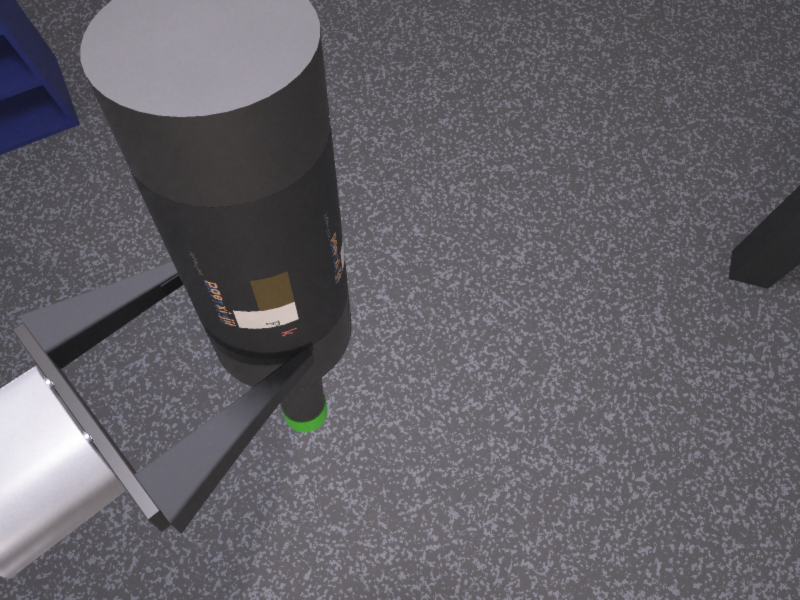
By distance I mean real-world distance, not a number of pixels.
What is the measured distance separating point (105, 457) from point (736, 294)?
1.351 m

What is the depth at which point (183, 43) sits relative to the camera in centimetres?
21.6

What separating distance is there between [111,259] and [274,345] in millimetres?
1241

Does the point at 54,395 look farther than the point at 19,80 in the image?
No

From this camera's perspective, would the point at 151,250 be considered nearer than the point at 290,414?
No

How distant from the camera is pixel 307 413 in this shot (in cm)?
43.9

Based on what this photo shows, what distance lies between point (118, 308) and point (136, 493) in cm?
9.6

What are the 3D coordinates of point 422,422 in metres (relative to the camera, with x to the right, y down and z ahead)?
(0.043, 0.233, 1.289)

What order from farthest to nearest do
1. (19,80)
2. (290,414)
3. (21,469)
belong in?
(19,80) > (290,414) > (21,469)

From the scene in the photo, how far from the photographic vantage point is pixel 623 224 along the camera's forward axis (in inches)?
56.35

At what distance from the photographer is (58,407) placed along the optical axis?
0.285 m

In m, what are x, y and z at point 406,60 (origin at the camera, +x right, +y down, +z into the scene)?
(0.015, -0.563, 1.595)

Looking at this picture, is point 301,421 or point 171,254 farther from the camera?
point 301,421

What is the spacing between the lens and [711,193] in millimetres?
1454

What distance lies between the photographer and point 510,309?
136.7cm

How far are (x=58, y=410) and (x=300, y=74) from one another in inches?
7.02

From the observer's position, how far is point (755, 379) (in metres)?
1.307

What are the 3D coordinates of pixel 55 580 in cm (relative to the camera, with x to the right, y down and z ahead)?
(-60.9, 49.6, 120.0)

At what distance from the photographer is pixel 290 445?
1.278m

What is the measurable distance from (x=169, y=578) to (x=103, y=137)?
37.70 inches

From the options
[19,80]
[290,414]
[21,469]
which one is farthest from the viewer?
[19,80]

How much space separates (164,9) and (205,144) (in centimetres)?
5.6

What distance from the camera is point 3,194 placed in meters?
1.483
